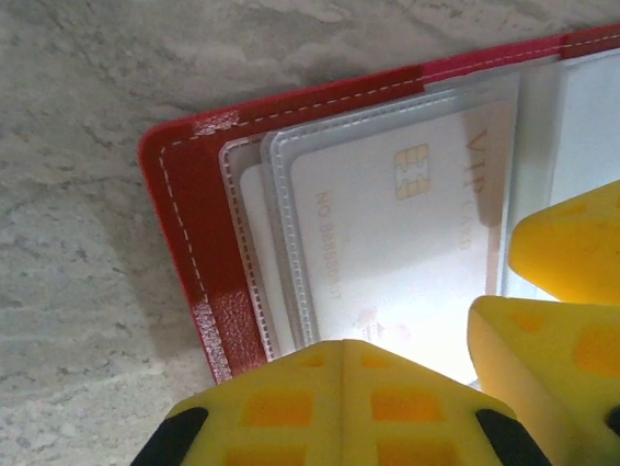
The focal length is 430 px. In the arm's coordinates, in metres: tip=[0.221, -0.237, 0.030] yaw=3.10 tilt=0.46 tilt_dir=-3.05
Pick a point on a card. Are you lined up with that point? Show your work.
Card: at (399, 207)
Spot straight below the gripper: (317, 331)
Gap right in the picture ≈ 0.021 m
Gap up in the picture ≈ 0.029 m
Picture right, in the arm's axes = (cos(yaw), sin(yaw)) = (cos(3.10), sin(3.10)) = (-0.999, 0.042)
Picture up, in the arm's axes = (-sin(yaw), cos(yaw)) = (-0.042, -0.999)
Move = gap right × picture right + gap up × picture up = 0.021 × (-0.999, 0.042) + 0.029 × (-0.042, -0.999) = (-0.022, -0.028) m
Goal = tip + move = (0.221, -0.237) + (-0.022, -0.028) = (0.199, -0.265) m
Distance to move = √((-0.022)² + (-0.028)²) = 0.036 m
Lined up (within 0.02 m)? 0.036 ≥ 0.02, so no
